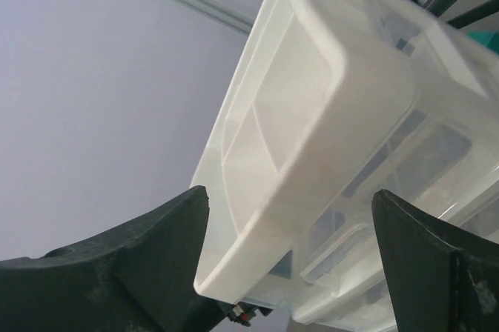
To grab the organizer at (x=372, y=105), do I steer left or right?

Right.

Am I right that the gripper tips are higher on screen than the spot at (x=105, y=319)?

Yes.

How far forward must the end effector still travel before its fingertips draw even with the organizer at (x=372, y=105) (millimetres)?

Approximately 13 mm.

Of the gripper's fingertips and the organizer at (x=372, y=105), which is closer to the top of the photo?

The organizer at (x=372, y=105).

